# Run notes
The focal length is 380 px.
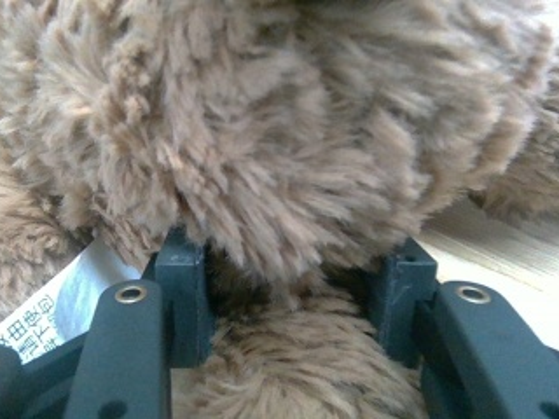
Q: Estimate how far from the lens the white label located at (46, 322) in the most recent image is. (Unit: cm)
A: 9.2
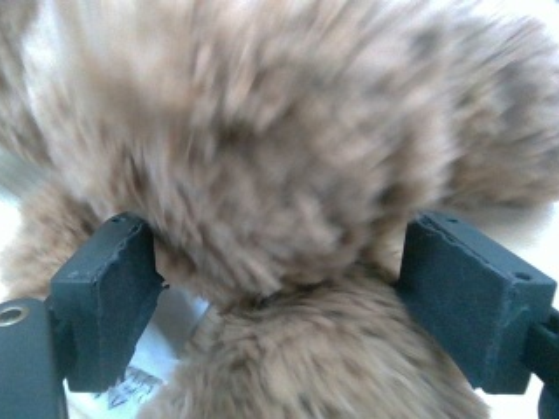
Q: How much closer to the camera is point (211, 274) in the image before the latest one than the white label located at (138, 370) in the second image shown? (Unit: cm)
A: 3.9
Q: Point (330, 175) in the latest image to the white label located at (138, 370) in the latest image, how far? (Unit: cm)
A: 9.3
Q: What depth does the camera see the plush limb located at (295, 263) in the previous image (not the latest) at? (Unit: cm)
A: 7.5
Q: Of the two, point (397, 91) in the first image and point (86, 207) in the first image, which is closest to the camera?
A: point (397, 91) in the first image
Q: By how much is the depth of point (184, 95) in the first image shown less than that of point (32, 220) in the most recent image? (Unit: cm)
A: 5.7
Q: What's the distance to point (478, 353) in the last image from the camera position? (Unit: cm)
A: 8.0
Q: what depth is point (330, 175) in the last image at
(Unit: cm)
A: 8.3
